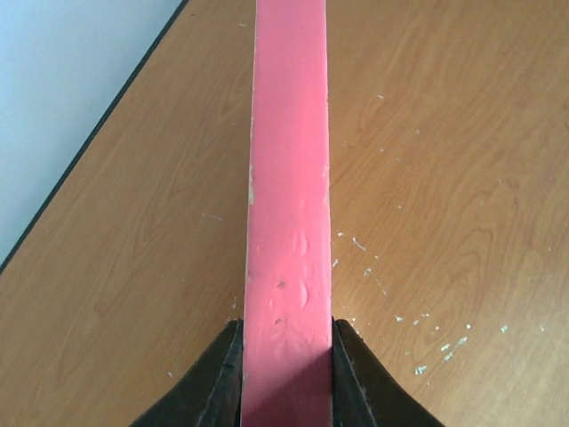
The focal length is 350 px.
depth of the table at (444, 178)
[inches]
roughly 15.6 inches
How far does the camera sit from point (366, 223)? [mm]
roughly 407 millimeters
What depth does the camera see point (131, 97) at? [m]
roughly 0.567 meters
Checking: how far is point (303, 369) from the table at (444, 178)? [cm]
roughly 37.5 centimeters
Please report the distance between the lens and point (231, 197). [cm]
roughly 46.6 centimeters
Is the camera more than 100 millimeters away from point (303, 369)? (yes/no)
no
